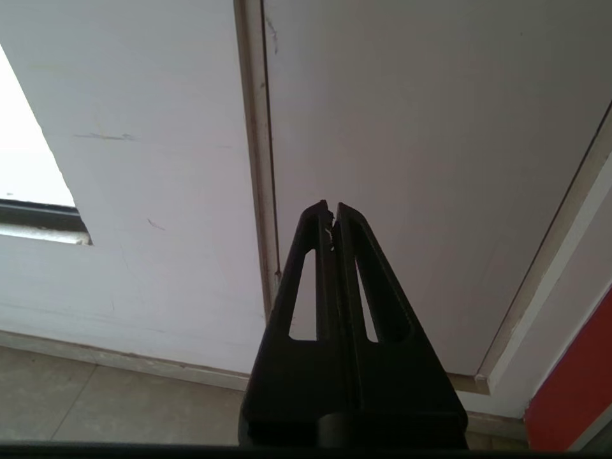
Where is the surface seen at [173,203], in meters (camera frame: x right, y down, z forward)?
(-0.259, -0.051, 0.800)

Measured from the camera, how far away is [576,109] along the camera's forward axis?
1.944 feet

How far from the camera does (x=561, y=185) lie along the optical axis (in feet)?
2.197

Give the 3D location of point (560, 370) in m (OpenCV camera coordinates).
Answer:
(0.529, 0.293, 0.864)

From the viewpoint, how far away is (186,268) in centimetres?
92.0

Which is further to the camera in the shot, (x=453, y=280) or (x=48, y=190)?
(x=48, y=190)

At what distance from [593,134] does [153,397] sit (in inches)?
48.01

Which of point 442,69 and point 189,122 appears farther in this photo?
point 189,122

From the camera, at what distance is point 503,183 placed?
68.3 cm

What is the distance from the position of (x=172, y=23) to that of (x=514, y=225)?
0.642m

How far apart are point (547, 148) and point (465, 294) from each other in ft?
1.127

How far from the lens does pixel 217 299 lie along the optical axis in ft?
3.191

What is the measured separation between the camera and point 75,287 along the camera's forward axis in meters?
1.046

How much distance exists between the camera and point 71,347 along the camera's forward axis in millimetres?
1250

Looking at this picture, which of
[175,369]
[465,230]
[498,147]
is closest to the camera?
[498,147]

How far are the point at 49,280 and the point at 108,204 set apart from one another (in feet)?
1.274

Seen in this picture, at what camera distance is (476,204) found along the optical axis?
71.8 centimetres

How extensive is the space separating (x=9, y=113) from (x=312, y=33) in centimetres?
66.2

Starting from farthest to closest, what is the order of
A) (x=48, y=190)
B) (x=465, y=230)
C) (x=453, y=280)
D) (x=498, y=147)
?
(x=48, y=190) → (x=453, y=280) → (x=465, y=230) → (x=498, y=147)

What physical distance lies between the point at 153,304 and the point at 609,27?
1.015 meters

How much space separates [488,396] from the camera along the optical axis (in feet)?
3.345

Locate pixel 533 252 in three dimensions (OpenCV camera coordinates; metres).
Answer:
(0.416, 0.042, 0.762)

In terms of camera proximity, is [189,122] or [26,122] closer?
[189,122]
